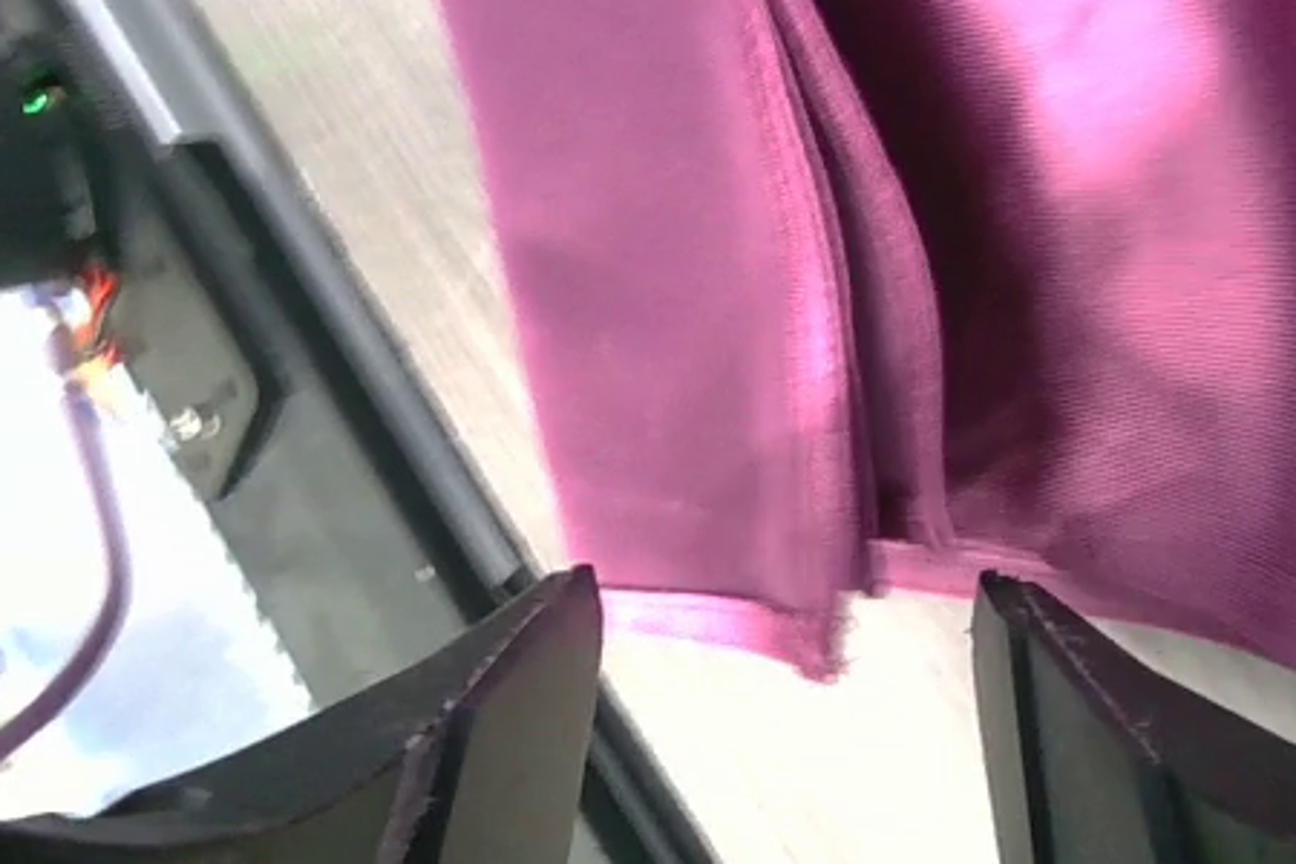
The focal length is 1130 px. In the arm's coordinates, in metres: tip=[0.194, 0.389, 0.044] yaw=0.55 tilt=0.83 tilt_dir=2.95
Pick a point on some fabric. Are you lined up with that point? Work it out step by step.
Fabric: pixel (1153, 194)
Spot straight below the gripper: (848, 567)
Error right in the image: about 0.035 m
Error up in the image: about 0.054 m
Image right, in the arm's axes = (cos(yaw), sin(yaw)) = (cos(0.55), sin(0.55)) = (0.853, 0.523)
Image up, in the arm's axes = (-sin(yaw), cos(yaw)) = (-0.523, 0.853)
Move = error right * image right + error up * image up = 0.035 * (0.853, 0.523) + 0.054 * (-0.523, 0.853) = (0.002, 0.064) m
Target = tip + move = (0.194, 0.389) + (0.002, 0.064) = (0.196, 0.453) m
Length of the move = sqrt(0.002^2 + 0.064^2) = 0.064 m
Lined up (within 0.02 m)? 0.064 >= 0.02, so no
